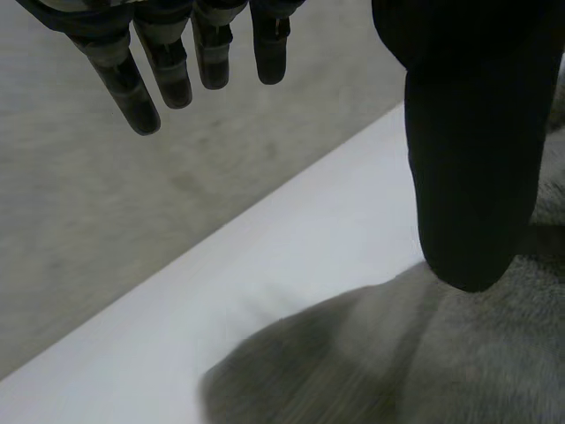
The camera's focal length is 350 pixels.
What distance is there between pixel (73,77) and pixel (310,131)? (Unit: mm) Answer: My estimate is 434 mm.
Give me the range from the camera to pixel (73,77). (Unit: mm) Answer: It's about 518 mm away.
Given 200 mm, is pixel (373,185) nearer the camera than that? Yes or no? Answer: No.
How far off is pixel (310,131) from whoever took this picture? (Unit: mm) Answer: It's 737 mm away.
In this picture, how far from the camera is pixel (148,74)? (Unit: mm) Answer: Pixel (148,74) sits about 566 mm away.
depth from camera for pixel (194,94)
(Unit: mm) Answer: The camera is 610 mm from pixel (194,94).
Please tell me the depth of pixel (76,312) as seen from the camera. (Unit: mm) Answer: Roughly 548 mm.
